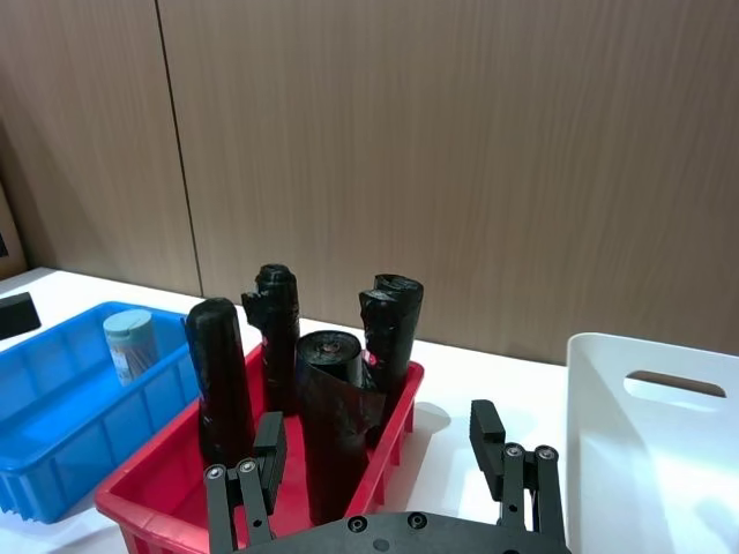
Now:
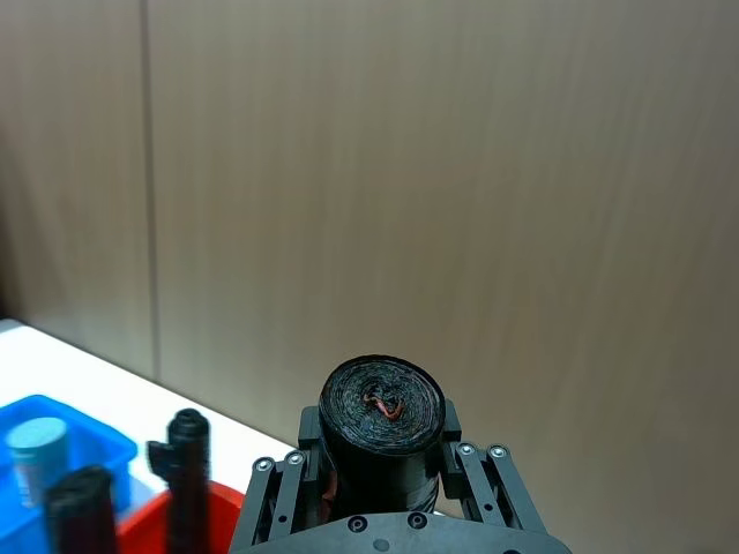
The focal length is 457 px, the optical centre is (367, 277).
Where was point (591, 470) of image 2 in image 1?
[619, 283]
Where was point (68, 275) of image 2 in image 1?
[98, 210]
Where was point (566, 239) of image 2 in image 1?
[582, 74]
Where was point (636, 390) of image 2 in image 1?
[653, 201]
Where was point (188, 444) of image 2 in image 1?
[279, 289]
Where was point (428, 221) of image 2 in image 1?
[455, 81]
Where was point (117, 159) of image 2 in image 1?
[136, 81]
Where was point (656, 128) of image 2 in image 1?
out of view
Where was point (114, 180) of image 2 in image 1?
[136, 103]
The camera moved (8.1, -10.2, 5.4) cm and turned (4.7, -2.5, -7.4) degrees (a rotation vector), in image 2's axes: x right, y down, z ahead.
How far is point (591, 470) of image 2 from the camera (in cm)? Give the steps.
In image 1: (619, 283)
Lens distortion: small
Without the rotation = (619, 283) rotated by (-4.7, 2.5, 7.4) degrees = (642, 356)
Parallax in y = 356 - 470 = -114 px
Pixels from centre = 356 - 277 = 79 px
Depth = (focal length * move down - pixels from centre * move ahead) / parallax = (457 * (-10.2) - 79 * 5.4) / (-114) = (-4661.4 - 426.6) / (-114) = -5088 / (-114) = 44.6 cm
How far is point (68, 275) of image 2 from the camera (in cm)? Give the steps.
In image 1: (98, 210)
Lens distortion: small
Without the rotation = (98, 210) rotated by (-4.7, 2.5, 7.4) degrees = (135, 217)
Parallax in x = 135 - 68 = 67 px
Pixels from centre = 135 - 367 = -232 px
Depth = (focal length * move right - pixels from centre * move ahead) / parallax = (457 * 8.1 - (-232) * 5.4) / 67 = (3701.7 - (-1252.8)) / 67 = 4954.5 / 67 = 73.9 cm
